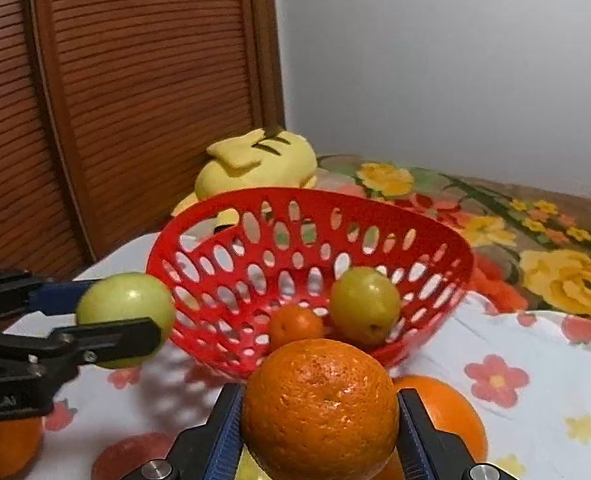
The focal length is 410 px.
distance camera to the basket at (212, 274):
37.9 centimeters
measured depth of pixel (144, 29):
86.9 centimeters
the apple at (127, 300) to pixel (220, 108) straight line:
109.9 centimeters
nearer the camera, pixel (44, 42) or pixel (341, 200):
Pixel (341, 200)
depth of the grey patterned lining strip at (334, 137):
Can't see any grey patterned lining strip
